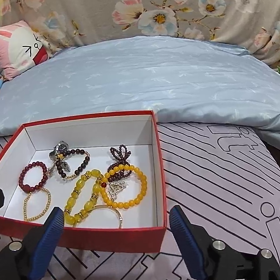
- camera proximity the silver watch seen at x=61, y=148 vs the pink pillow seen at x=17, y=48: the silver watch
- camera-to-light blue quilt seen at x=159, y=77 distance: 47cm
- which farther the spot at pixel x=122, y=89 or the spot at pixel x=244, y=229: the spot at pixel x=122, y=89
